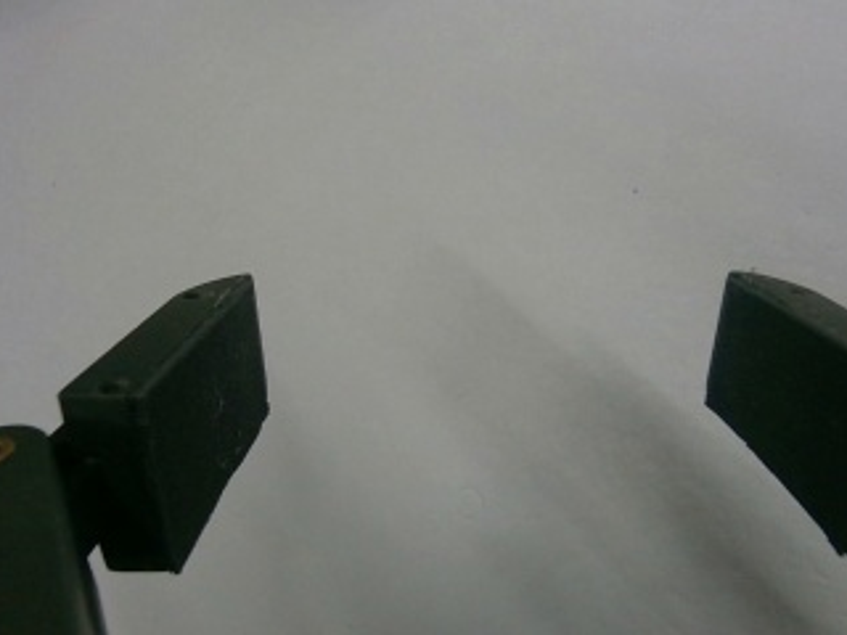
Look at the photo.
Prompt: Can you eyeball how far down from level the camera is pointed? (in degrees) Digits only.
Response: 61

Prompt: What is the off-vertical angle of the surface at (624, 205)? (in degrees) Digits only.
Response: 90

